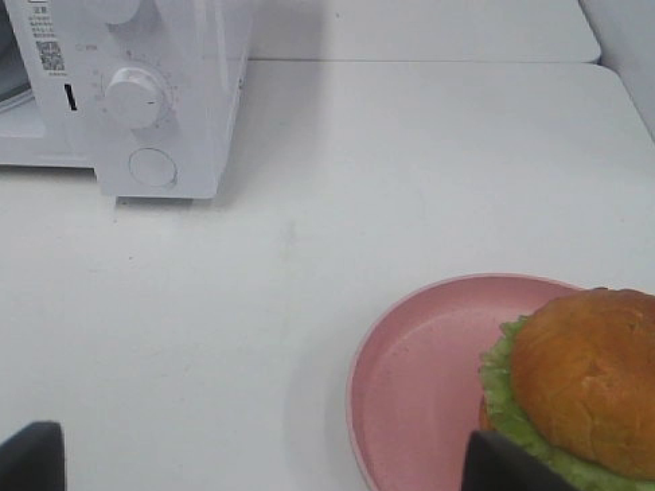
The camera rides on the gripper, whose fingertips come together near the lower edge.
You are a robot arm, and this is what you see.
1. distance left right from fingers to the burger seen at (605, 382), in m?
Roughly 0.134 m right.
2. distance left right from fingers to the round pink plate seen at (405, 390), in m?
Roughly 0.085 m right.
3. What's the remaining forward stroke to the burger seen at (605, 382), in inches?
Roughly 5.2 in ahead of the tips.
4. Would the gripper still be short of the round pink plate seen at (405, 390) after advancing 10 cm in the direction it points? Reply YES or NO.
YES
